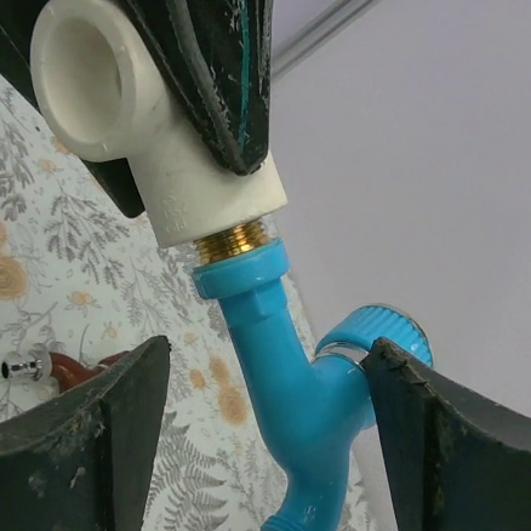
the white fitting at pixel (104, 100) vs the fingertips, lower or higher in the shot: higher
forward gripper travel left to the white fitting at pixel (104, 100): 0.020 m
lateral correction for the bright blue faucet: 0.013 m right
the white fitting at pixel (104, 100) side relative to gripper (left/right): left
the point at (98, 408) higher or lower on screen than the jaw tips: lower
